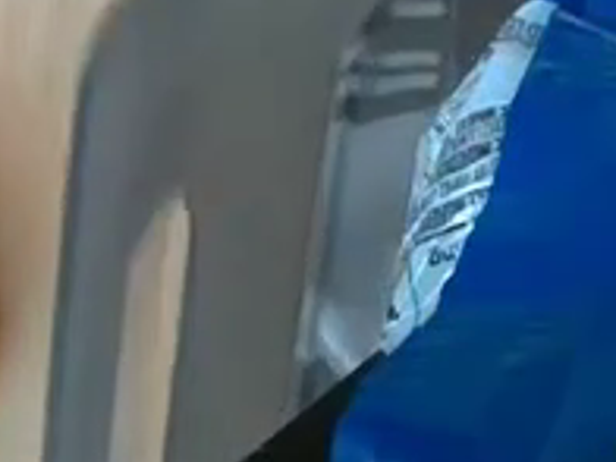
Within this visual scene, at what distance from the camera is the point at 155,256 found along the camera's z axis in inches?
8.01

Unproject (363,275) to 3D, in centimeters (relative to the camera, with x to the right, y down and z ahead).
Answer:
(1.1, 0.8, 19.3)

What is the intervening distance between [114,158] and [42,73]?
2.0cm

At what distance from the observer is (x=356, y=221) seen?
19.1cm

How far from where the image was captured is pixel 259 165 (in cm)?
19.3

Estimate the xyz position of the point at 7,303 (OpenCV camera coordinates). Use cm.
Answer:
(-5.8, 1.4, 21.5)

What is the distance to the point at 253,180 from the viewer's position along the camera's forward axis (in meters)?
0.194

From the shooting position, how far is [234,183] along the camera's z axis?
0.640 feet

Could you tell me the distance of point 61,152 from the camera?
0.202 m

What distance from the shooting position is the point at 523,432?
0.061 metres

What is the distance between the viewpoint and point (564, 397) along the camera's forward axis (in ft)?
0.206

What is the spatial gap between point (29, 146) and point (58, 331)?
3.8 centimetres

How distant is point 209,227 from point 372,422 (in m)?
0.138

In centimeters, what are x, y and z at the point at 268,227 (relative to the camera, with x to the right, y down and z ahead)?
(-0.7, -0.1, 19.6)

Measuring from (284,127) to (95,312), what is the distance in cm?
5.5

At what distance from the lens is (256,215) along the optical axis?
196 millimetres
